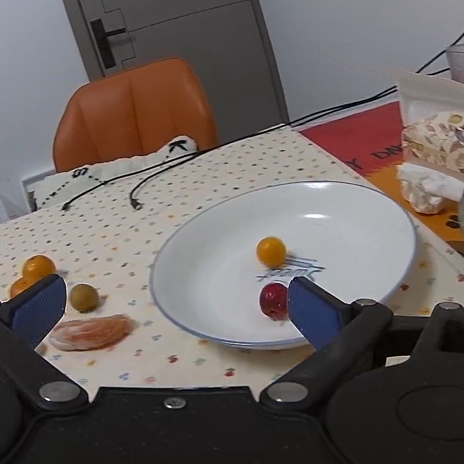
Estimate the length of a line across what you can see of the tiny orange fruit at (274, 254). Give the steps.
Physical size: about 2.8 cm
Endpoints: (260, 240), (283, 263)
Size in pixels = sqrt((283 - 260)^2 + (263 - 240)^2) = 33 px
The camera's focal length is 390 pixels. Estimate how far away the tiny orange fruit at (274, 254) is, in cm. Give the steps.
Distance from the camera = focal length * physical size / size in pixels = 390 * 2.8 / 33 = 33.1 cm
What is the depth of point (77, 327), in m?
0.293
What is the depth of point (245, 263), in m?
0.337
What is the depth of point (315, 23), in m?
1.305
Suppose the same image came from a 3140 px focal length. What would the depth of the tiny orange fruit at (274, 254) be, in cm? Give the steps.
Distance from the camera = focal length * physical size / size in pixels = 3140 * 2.8 / 33 = 266.4 cm
